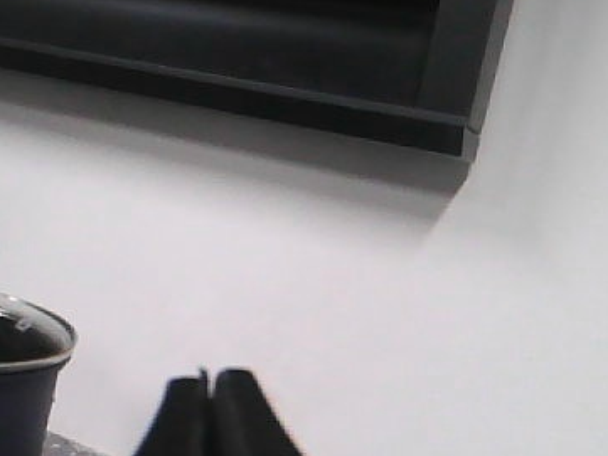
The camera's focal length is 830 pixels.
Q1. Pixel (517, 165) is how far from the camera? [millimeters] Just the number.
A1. 583

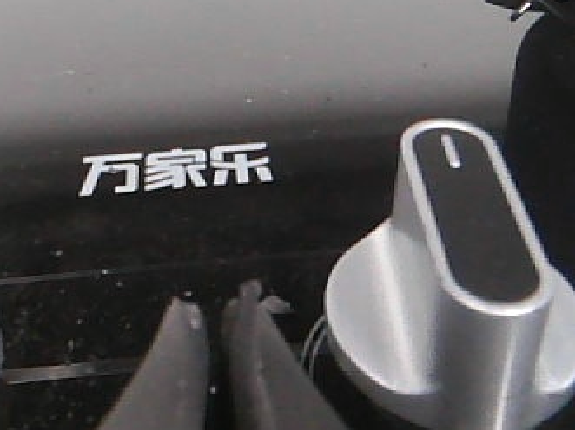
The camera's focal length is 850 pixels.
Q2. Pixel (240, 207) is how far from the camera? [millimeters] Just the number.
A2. 200

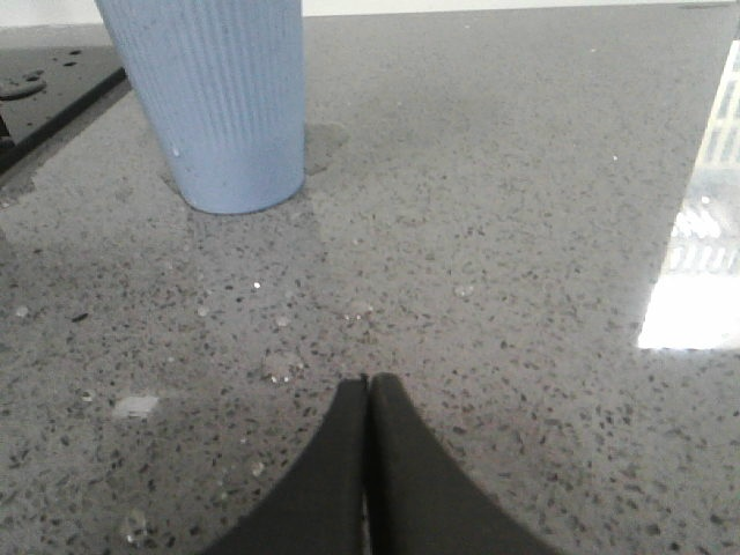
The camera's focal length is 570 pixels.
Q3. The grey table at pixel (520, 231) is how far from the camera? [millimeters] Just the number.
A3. 236

